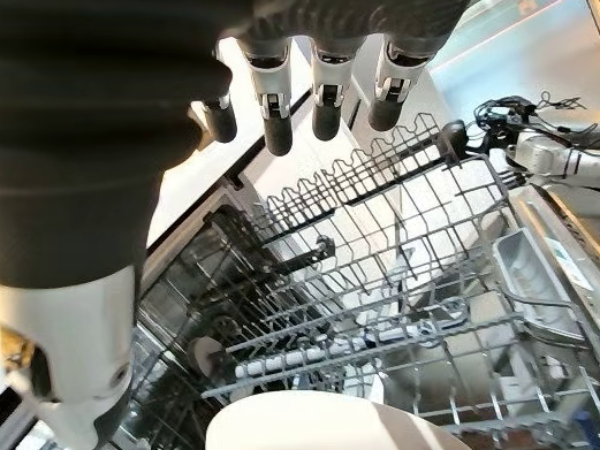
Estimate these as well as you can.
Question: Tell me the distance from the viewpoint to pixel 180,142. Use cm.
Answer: 6.5cm

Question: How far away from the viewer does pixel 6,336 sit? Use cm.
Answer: 6.4cm

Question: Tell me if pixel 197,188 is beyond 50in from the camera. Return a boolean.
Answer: False

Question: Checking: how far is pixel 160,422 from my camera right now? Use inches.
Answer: 17.6in

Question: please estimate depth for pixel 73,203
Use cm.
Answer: 5.6cm

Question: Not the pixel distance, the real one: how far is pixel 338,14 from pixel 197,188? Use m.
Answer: 0.476m

